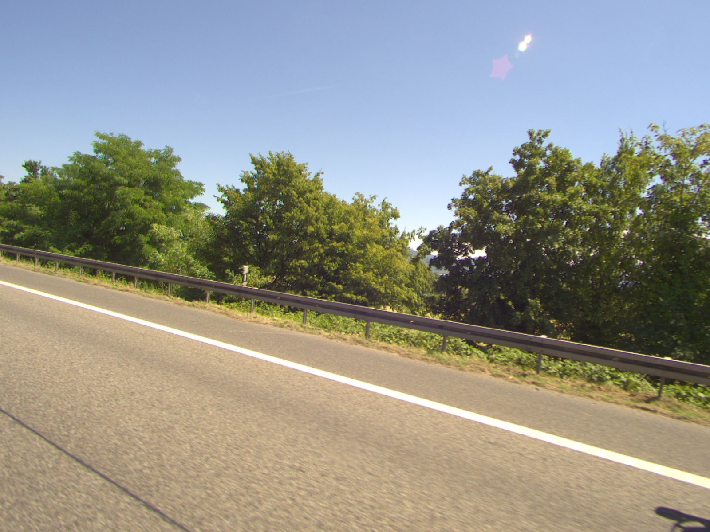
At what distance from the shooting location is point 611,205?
14214 millimetres

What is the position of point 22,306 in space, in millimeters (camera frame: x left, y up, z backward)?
(7029, -820, -9592)

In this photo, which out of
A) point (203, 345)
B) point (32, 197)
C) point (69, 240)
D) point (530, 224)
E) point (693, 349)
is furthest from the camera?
point (32, 197)

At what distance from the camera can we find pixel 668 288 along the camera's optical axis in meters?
11.5

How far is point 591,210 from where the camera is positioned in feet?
39.8

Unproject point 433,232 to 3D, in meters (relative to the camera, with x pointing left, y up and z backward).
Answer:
(-2.68, 1.09, -14.74)

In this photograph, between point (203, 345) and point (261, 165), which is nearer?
point (203, 345)

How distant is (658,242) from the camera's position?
11839 mm

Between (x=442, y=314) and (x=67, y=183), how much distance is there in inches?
1021

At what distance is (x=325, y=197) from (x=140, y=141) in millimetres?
14148

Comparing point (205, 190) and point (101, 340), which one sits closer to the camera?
point (101, 340)

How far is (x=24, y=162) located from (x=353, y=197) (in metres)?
28.1

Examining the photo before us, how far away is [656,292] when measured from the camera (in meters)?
11.8

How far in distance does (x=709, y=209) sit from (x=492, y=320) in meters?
6.24

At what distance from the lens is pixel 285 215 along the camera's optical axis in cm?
1827

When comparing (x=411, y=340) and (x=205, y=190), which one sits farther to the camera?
(x=205, y=190)

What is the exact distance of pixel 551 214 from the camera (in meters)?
13.2

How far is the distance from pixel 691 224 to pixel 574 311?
12.3 ft

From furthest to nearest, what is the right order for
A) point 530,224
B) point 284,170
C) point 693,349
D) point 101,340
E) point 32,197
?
point 32,197, point 284,170, point 530,224, point 693,349, point 101,340

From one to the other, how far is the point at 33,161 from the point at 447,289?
34.5m

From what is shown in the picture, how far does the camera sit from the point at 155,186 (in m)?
29.4

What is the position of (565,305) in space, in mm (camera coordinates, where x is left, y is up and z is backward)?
(-6334, -1141, -12854)

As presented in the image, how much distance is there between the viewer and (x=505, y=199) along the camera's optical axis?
558 inches
